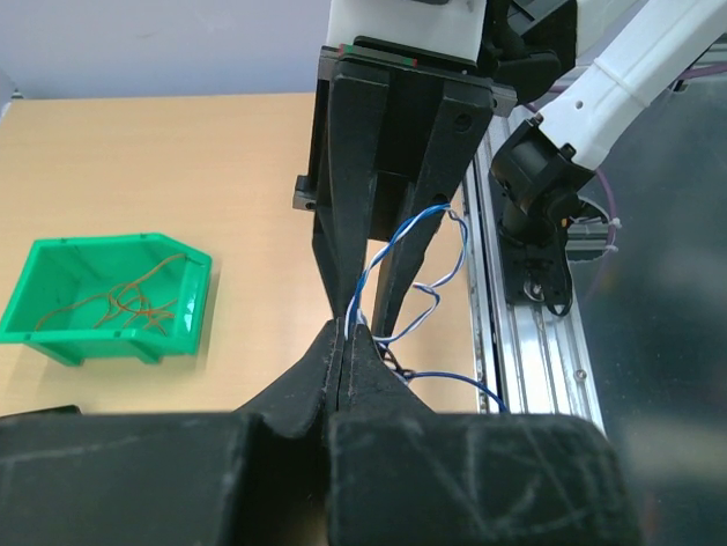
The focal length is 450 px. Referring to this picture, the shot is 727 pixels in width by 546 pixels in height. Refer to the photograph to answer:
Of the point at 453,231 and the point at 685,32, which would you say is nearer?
the point at 685,32

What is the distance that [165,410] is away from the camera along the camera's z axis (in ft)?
1.520

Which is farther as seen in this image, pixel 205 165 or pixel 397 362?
pixel 205 165

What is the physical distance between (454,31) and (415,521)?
0.176 m

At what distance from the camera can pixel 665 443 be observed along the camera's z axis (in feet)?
1.383

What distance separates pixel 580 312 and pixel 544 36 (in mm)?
325

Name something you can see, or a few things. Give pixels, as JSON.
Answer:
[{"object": "blue-and-white strand", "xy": [388, 248]}]

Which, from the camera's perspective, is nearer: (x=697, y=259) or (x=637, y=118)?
(x=697, y=259)

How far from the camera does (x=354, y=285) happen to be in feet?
0.625

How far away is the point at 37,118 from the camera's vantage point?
2.307 ft

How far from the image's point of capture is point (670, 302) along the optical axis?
49.3 cm

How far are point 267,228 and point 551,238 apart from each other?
0.342 meters

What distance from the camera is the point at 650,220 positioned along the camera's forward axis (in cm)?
54.9

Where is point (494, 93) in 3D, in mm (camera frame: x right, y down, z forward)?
(53, -73, 183)

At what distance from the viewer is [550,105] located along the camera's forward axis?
41.6cm

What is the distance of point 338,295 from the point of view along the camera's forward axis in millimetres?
212

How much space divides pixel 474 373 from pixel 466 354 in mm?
21

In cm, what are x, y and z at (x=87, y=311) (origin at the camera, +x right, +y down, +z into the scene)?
(-32.2, 4.5, 52.3)
